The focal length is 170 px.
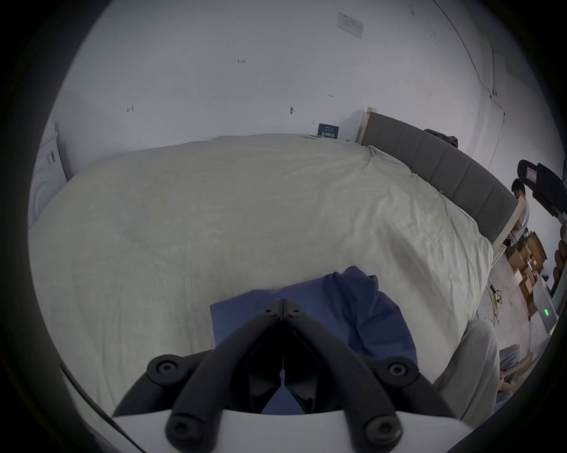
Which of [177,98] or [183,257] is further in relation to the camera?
[177,98]

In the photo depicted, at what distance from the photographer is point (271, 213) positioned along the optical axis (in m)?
0.34

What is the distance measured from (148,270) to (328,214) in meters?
0.37

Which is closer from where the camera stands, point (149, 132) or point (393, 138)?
point (149, 132)

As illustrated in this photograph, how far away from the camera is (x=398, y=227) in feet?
1.27

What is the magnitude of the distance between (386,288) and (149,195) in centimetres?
56.3

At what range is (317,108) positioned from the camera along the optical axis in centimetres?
92.0

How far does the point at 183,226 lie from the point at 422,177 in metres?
1.08

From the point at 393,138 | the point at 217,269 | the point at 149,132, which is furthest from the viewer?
the point at 393,138

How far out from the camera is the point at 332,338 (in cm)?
6.4

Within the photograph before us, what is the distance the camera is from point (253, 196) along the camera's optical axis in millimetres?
376

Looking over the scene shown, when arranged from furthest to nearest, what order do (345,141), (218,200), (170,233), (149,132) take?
(345,141) > (149,132) > (218,200) > (170,233)

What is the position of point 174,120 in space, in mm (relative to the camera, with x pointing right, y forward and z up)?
(-608, 675, 591)

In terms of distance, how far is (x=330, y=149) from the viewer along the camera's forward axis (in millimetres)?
785

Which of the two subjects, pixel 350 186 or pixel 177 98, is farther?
pixel 177 98

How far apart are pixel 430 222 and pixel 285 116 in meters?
0.96

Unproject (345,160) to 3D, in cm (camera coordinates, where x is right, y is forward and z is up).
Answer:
(27.4, 67.9, 29.7)

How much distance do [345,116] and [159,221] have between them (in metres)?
1.30

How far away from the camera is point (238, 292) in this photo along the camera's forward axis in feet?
0.69

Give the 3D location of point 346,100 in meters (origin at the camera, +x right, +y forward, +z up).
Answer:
(0.451, 0.923, 0.909)

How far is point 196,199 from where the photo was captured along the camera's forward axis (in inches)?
13.43

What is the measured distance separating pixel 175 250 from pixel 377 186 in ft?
2.06

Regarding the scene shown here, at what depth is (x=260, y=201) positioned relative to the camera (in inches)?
14.43
